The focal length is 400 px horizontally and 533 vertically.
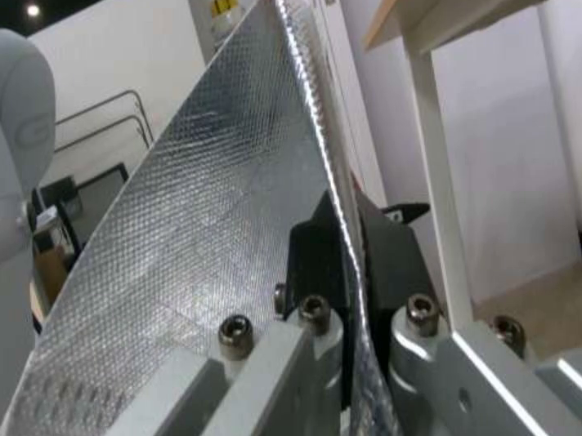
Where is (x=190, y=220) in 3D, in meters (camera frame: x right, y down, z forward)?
(-0.042, 0.001, 0.169)

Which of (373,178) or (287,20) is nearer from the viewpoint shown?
(287,20)

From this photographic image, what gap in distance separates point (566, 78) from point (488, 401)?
142.4 cm

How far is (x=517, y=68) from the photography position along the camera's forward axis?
1.213m

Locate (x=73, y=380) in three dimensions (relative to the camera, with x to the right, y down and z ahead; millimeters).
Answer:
(-87, 49, 165)

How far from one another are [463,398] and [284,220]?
3.88 inches

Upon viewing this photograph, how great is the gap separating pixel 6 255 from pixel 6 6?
5.202m

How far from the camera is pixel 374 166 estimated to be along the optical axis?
1152mm

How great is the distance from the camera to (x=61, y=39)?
2866mm

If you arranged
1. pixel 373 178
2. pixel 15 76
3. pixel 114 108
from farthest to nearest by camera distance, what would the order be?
pixel 114 108
pixel 373 178
pixel 15 76

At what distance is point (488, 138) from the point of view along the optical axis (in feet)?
4.096

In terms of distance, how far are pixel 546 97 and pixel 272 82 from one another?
1.374 meters

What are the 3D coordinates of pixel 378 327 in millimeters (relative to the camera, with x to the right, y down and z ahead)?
(22, 20, 98)

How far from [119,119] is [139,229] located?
2.936 m

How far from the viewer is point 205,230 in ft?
0.559

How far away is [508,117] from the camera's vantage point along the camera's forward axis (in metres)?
1.235

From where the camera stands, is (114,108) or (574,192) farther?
(114,108)

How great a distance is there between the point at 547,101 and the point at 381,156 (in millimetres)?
555

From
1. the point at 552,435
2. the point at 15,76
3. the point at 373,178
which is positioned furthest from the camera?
the point at 373,178

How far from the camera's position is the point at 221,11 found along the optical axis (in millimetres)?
3491

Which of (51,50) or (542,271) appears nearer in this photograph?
(542,271)

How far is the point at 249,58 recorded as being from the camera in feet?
0.506

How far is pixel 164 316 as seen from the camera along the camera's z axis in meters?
0.170
